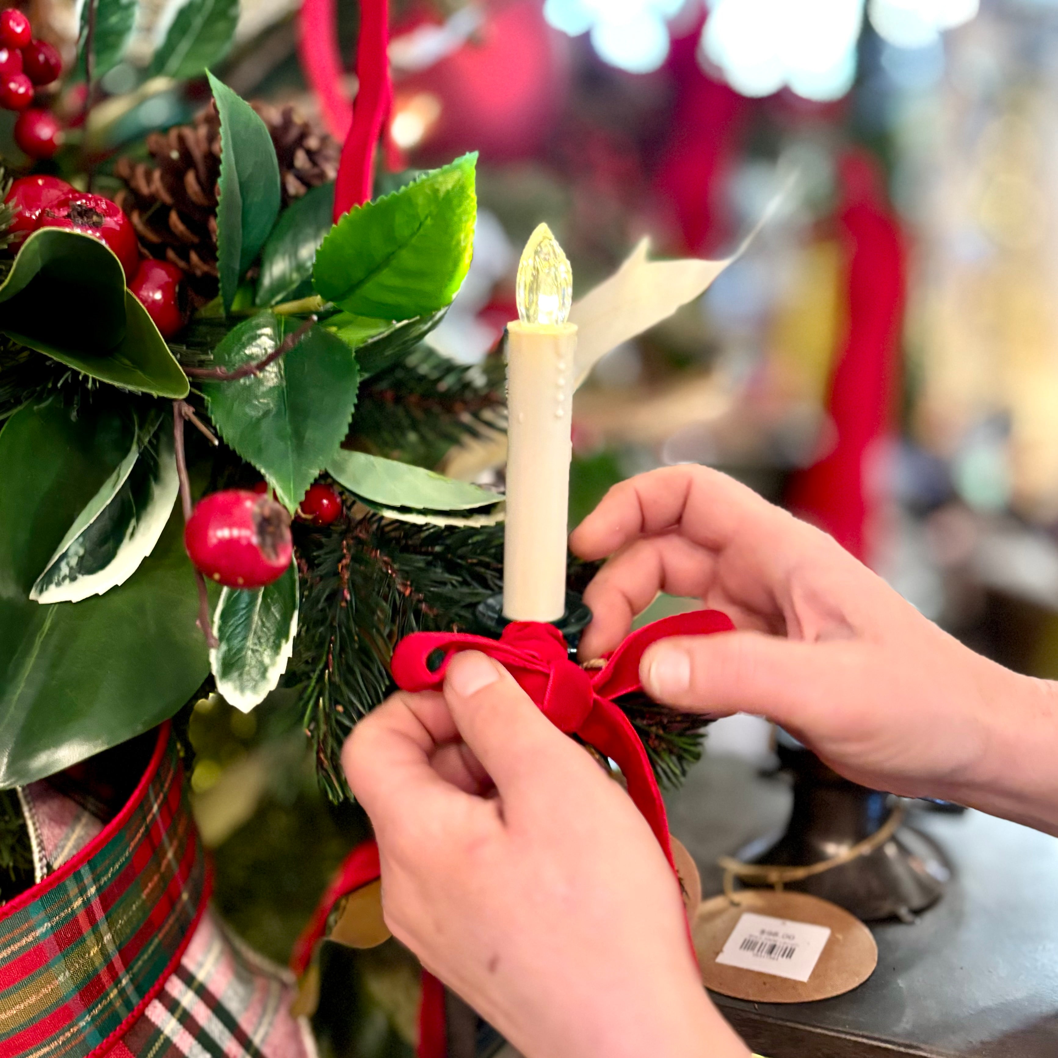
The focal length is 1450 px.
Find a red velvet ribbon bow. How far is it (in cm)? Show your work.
Location: (567, 689)
Edges: (405, 638), (640, 740)
Apparent size = sqrt((640 - 405)^2 + (740 - 638)^2) = 256 px
True size ≈ 7.7 cm
Depth = focal length * true size / apparent size = 1450 * 7.7 / 256 = 43.6 cm
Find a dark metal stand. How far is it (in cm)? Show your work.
Location: (840, 831)
Edges: (779, 754), (931, 903)
Apparent size = sqrt((931 - 779)^2 + (903 - 754)^2) = 213 px
True size ≈ 8.4 cm
Depth = focal length * true size / apparent size = 1450 * 8.4 / 213 = 57.2 cm
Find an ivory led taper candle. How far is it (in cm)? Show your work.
Location: (538, 434)
Edges: (532, 618), (545, 224)
Apparent size = sqrt((545 - 532)^2 + (618 - 224)^2) = 394 px
True size ≈ 11.7 cm
Depth = focal length * true size / apparent size = 1450 * 11.7 / 394 = 43.1 cm
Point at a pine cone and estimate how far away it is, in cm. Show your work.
Location: (195, 179)
Edges: (135, 227), (315, 130)
Apparent size = sqrt((315 - 135)^2 + (227 - 130)^2) = 204 px
True size ≈ 7.0 cm
Depth = focal length * true size / apparent size = 1450 * 7.0 / 204 = 49.8 cm
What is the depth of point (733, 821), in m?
0.618
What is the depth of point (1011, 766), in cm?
48.9
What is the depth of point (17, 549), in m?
0.414
